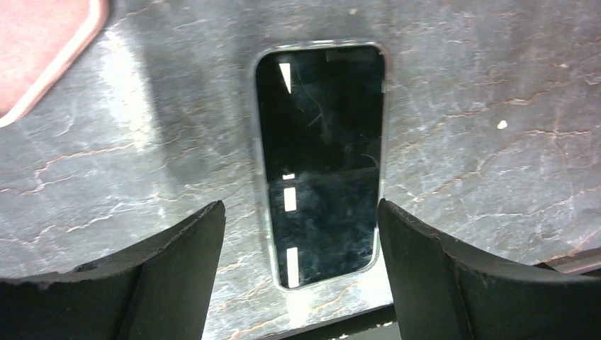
[request] Along the gripper's forward direction, how far do the fingertips have left to the phone at (49, 28)? No need to be exact. Tell me briefly.
[reply] 4 centimeters along the approach axis.
